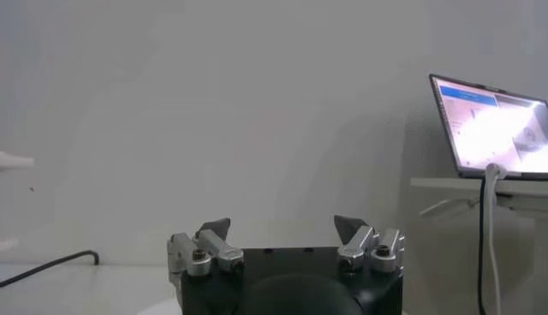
The surface at (109,185) is how far from the camera, in inches?
I'd say 20.7 inches.

What is the distance between the camera and the laptop at pixel (491,137), in inches?
24.4 inches or so.

Can you tell if the surface at (243,203) is closer to the camera than the surface at (3,166)?
No.

Along the optical axis, what's the offset from the surface at (156,290) to the surface at (395,81), in inches?
Roughly 9.7 inches.

